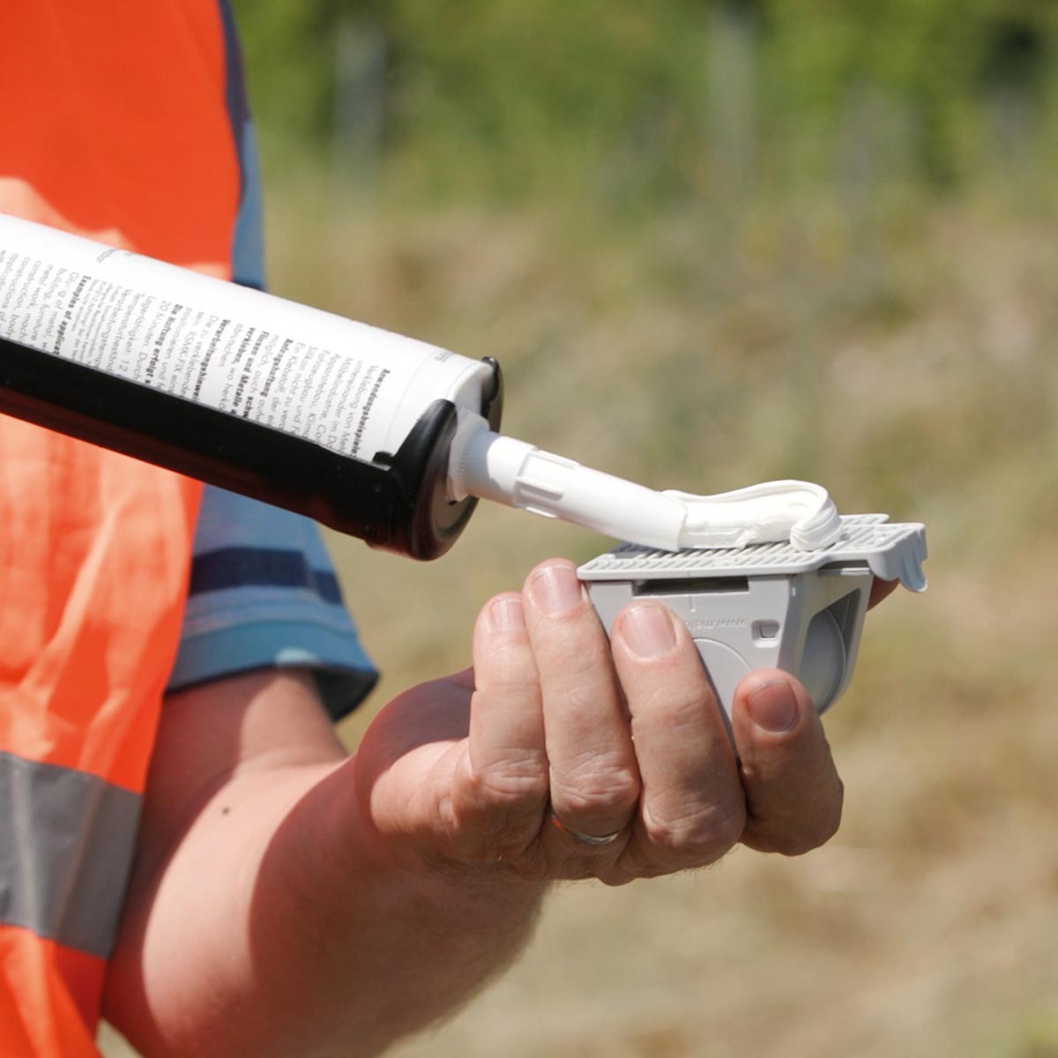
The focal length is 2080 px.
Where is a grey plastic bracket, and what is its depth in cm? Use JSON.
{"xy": [768, 599], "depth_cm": 50.2}
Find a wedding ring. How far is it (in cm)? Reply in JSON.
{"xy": [585, 836], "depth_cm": 53.1}
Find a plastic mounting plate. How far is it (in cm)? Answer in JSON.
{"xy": [781, 559], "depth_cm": 50.6}
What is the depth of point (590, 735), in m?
0.512
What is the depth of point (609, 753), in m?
0.514
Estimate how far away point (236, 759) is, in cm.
70.5
